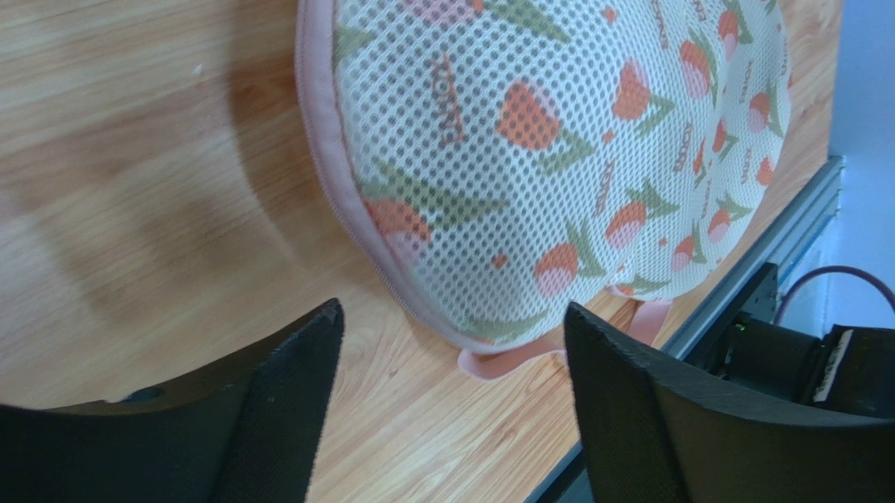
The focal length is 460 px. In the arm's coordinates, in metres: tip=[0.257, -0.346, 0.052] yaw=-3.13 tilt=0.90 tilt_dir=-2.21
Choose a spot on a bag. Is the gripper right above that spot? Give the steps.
Bag: pixel (547, 157)
Spot straight below the gripper: (451, 313)
Gap right in the picture ≈ 0.025 m
Gap up in the picture ≈ 0.051 m
Picture right, in the arm's axes = (cos(yaw), sin(yaw)) = (cos(-3.13), sin(-3.13)) = (-1.000, -0.012)
Picture up, in the arm's axes = (-sin(yaw), cos(yaw)) = (0.012, -1.000)
Move = gap right × picture right + gap up × picture up = 0.025 × (-1.000, -0.012) + 0.051 × (0.012, -1.000) = (-0.024, -0.051) m
New position = tip + move = (0.257, -0.346) + (-0.024, -0.051) = (0.233, -0.397) m
Distance to move = √((-0.024)² + (-0.051)²) = 0.056 m
Lined up (within 0.02 m)? 0.056 ≥ 0.02, so no
